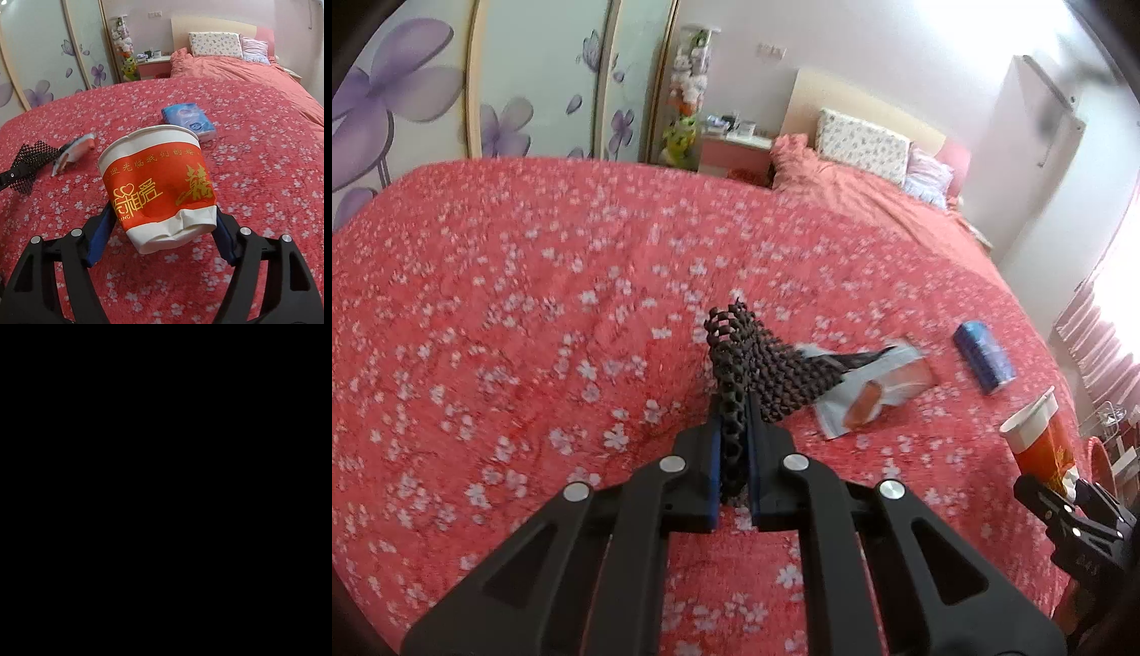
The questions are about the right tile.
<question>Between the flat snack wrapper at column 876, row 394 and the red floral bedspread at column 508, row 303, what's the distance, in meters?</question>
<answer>About 0.230 meters.</answer>
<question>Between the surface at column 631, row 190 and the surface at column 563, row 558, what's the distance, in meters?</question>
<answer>About 0.313 meters.</answer>
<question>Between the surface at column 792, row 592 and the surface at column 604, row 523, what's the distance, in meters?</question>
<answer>About 0.092 meters.</answer>
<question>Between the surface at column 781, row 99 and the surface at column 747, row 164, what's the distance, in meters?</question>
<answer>About 0.572 meters.</answer>
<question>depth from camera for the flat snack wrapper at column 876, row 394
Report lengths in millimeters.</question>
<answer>About 162 millimeters.</answer>
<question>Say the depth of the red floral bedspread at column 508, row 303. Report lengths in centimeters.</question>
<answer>About 15.8 centimeters.</answer>
